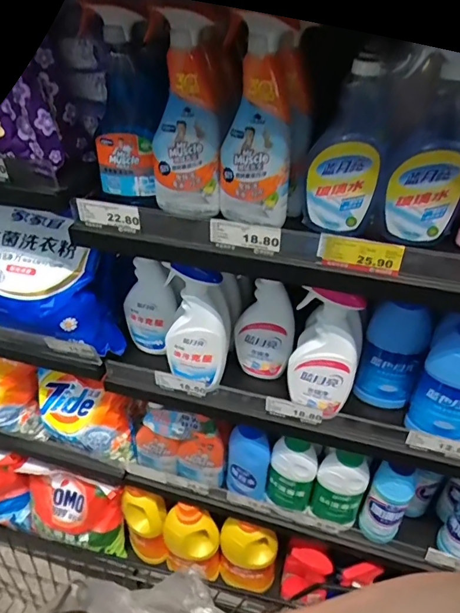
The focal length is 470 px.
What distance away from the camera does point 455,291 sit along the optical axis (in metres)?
0.548

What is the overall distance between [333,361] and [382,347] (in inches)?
3.32

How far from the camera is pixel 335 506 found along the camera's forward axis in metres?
0.896

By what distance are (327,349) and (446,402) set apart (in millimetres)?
182

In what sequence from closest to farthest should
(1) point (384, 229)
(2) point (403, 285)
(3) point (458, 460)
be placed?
(2) point (403, 285)
(1) point (384, 229)
(3) point (458, 460)

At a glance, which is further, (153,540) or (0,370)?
(153,540)

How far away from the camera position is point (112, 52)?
61.0cm

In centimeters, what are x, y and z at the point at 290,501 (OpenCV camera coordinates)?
(11.9, 38.1, 92.3)

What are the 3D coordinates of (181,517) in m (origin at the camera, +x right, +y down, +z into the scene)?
(-0.108, 0.471, 1.051)

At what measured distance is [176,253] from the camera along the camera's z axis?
64.2 centimetres

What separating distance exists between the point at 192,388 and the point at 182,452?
0.234m

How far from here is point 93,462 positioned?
3.413 feet

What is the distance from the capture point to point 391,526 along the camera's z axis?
2.883 ft

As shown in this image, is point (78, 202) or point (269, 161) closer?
point (269, 161)

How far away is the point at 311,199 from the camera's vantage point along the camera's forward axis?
613 millimetres

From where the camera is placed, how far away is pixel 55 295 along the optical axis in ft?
2.506

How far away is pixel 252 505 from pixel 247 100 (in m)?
0.763

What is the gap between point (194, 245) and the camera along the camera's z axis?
24.26 inches

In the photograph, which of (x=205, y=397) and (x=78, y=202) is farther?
(x=205, y=397)

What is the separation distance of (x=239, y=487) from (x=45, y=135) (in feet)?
2.388

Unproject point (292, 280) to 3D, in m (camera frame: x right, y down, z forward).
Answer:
(0.080, -0.033, 0.600)

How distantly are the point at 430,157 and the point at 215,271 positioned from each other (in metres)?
0.307

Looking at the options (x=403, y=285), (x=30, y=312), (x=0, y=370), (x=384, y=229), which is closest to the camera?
(x=403, y=285)
